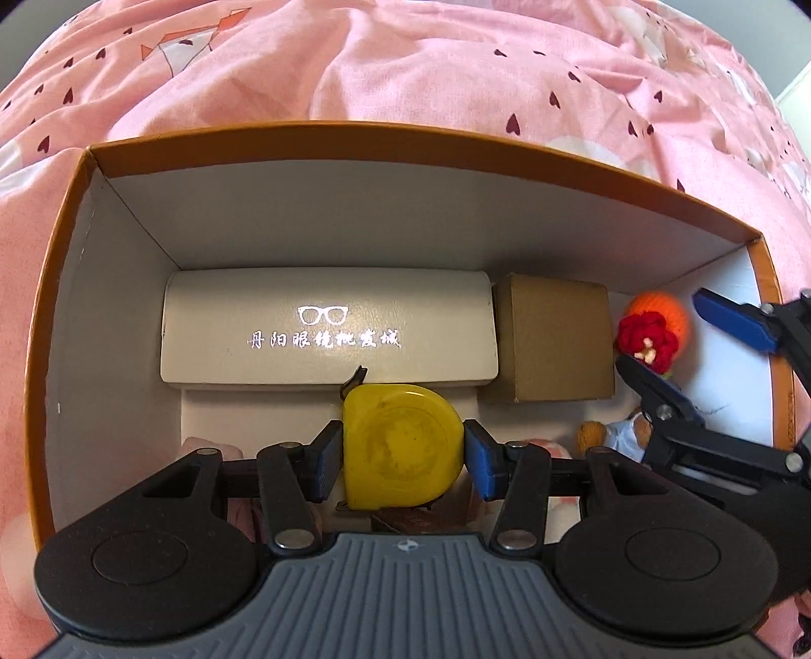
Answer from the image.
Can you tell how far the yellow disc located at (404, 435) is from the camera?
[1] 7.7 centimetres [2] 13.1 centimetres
2
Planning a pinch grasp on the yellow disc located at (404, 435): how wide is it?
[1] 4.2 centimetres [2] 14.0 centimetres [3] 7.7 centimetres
1
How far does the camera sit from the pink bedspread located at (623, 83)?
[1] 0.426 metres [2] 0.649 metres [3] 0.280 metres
3
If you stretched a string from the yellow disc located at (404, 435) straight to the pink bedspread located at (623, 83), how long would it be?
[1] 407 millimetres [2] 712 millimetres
1
